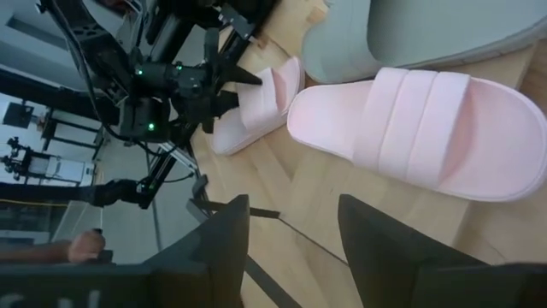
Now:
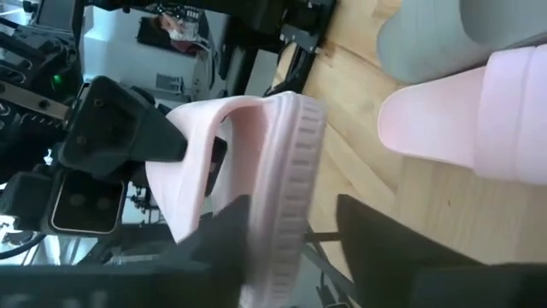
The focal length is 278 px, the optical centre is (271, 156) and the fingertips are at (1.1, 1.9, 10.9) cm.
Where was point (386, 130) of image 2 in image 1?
[295, 121]
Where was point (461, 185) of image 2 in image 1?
[342, 175]
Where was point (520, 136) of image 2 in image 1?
[385, 140]
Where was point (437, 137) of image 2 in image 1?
[331, 131]
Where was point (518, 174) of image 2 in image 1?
[379, 168]
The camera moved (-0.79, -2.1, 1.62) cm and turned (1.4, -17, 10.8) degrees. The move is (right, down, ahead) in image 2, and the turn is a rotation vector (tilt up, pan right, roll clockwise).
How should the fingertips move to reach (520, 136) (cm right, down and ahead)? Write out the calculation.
Match in image 1: (385, 140)
Lens distortion: small, but the parallax is too slight for a reliable depth
Estimated depth: about 18.1 cm
Right of the camera: about 16.5 cm
Down from the camera: about -1.3 cm
Offset = (right, down, depth) - fingertips = (16.5, -1.3, 18.1) - (1.1, 1.9, 10.9) = (15.4, -3.2, 7.2) cm
If I closed now, would that point be between the fingertips? no
